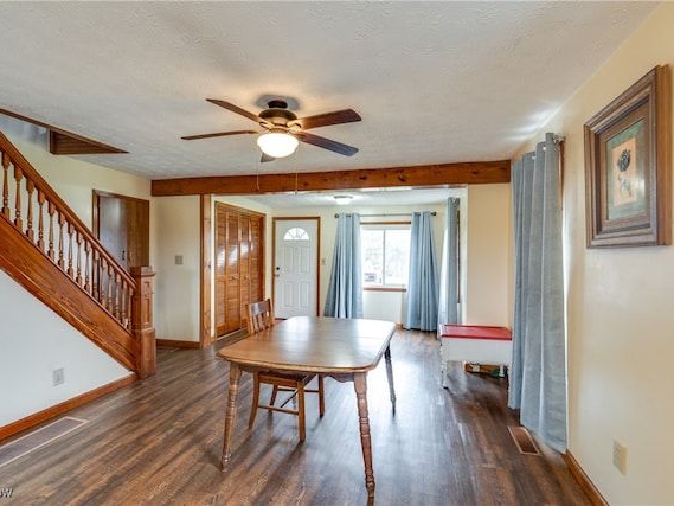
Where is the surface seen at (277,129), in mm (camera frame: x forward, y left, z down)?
(2148, 349, -723)

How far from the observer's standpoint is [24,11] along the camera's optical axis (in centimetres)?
142

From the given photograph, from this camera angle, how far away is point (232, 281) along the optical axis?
222 inches

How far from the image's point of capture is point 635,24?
154 centimetres

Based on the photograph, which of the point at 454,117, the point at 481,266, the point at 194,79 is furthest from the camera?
the point at 481,266

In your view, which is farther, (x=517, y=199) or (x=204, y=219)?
(x=204, y=219)

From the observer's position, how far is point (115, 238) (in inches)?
163

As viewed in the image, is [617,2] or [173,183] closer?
[617,2]

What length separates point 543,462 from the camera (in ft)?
7.48

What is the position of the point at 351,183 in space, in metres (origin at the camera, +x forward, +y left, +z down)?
(4.13, -0.16, -0.78)

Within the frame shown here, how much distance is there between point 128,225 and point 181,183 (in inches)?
32.6

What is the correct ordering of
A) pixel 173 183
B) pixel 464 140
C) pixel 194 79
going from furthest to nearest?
1. pixel 173 183
2. pixel 464 140
3. pixel 194 79

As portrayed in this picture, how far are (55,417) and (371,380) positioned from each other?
105 inches

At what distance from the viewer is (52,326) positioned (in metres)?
2.76

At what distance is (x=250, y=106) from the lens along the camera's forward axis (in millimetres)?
2298

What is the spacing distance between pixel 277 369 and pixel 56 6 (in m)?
1.83

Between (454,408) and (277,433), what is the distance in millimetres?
1453

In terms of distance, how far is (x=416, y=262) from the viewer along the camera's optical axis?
6051mm

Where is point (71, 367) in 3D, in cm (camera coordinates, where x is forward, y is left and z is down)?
(291, 214, 93)

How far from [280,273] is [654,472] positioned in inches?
230

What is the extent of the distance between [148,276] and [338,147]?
246cm

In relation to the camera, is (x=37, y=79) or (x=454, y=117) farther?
(x=454, y=117)

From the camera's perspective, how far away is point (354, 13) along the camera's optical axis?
1.43 meters
